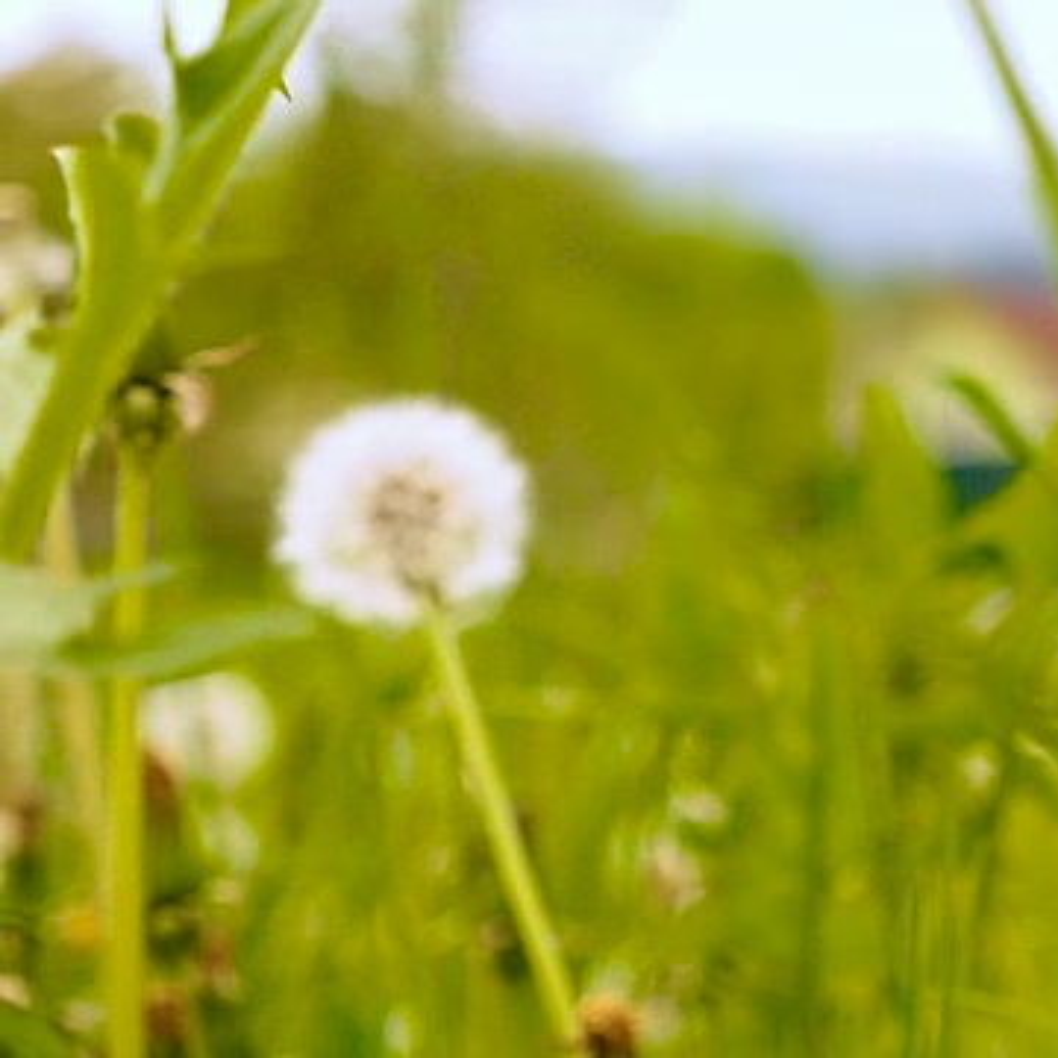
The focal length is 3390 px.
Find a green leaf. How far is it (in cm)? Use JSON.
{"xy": [192, 645], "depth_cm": 40.4}
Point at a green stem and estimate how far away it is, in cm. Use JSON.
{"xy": [504, 833], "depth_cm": 56.0}
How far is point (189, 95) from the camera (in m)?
0.42
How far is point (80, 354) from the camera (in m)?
0.43
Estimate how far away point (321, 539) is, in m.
0.64
